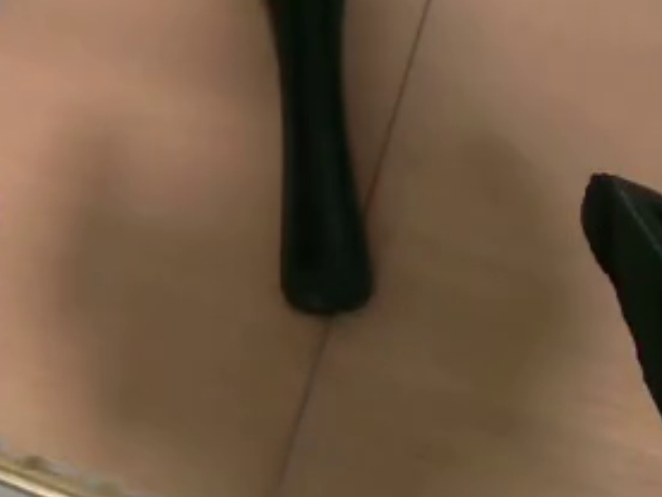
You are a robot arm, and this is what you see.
The estimated depth of the black spoon located at (298, 97) from the camera is 0.192 meters.
The camera's distance to point (620, 97) is greater than its distance to point (600, 382) by 0.029 meters.
From the viewpoint of this photo, point (1, 262) is 0.177 meters away.
Going straight from the black spoon located at (298, 97) to point (600, 382) covers 0.094 meters.
Of point (104, 133) and point (149, 457), the one in front from the camera's view is point (149, 457).
The range from the camera to point (353, 387) is 0.175 meters.
From the lens, point (459, 147) is about 0.199 meters away.
